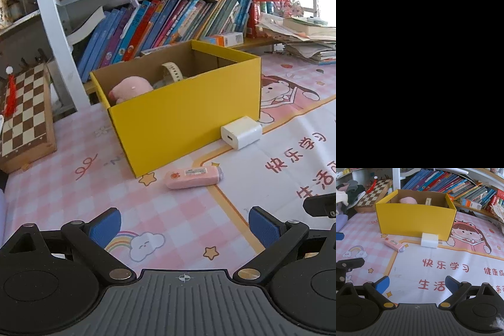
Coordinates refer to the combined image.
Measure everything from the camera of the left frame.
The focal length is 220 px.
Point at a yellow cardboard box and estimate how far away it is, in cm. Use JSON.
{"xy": [185, 118], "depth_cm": 29.5}
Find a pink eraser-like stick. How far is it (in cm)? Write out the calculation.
Position in the image: (194, 178)
Edges: (164, 181), (221, 173)
Size in pixels = sqrt((221 - 164)^2 + (181 - 173)^2) = 58 px
True size: about 7.4 cm
Distance from the camera = focal length * true size / size in pixels = 220 * 7.4 / 58 = 28.1 cm
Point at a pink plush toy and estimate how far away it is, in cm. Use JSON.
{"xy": [129, 90], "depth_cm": 38.3}
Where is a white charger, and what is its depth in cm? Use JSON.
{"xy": [241, 132], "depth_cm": 31.6}
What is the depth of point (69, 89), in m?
0.49
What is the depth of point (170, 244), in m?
0.23
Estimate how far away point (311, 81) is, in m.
0.48
